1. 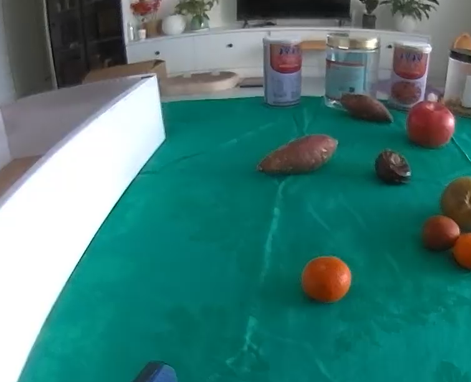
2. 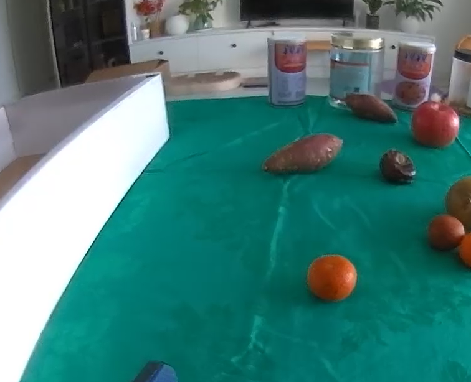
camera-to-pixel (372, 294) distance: 26 centimetres
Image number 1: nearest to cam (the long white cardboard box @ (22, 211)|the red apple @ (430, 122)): the long white cardboard box
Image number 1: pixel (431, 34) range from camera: 271 centimetres
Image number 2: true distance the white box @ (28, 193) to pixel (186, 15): 309 centimetres
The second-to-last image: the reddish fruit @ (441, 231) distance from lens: 29 centimetres
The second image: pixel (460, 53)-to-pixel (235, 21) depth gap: 243 centimetres
